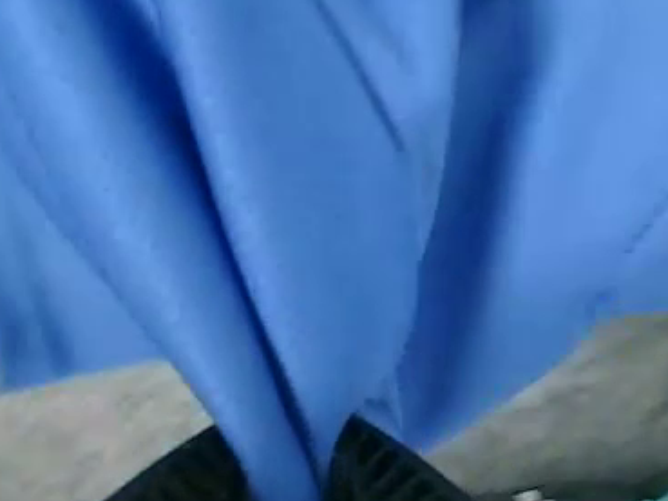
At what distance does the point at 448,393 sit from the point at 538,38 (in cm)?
8.7

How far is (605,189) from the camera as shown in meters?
0.186

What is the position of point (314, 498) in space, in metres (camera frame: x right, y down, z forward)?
(-0.003, 0.039, 0.128)

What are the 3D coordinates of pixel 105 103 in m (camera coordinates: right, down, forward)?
(-0.035, -0.022, 0.126)

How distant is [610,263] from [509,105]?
1.77 inches

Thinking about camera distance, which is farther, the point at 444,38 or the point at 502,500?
the point at 502,500

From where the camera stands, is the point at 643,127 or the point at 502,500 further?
the point at 502,500

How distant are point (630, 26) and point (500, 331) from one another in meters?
0.074

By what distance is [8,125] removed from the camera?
0.640ft

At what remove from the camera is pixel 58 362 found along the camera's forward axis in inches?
8.71

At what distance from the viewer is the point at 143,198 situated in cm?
12.5

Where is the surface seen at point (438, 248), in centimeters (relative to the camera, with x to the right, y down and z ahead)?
(2.5, 0.0, 19.4)

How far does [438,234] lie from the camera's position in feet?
0.633

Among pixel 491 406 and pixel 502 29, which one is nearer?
pixel 502 29

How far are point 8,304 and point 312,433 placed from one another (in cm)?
11.8

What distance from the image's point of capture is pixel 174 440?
0.231m

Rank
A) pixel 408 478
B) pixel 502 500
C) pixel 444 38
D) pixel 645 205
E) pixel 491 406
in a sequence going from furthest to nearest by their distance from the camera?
pixel 502 500, pixel 491 406, pixel 645 205, pixel 444 38, pixel 408 478

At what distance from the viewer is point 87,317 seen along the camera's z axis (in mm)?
216

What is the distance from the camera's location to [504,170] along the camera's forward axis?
0.603ft

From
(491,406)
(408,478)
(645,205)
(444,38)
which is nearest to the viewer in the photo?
(408,478)

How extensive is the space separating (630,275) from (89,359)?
141 mm

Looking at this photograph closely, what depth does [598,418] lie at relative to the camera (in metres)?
0.228
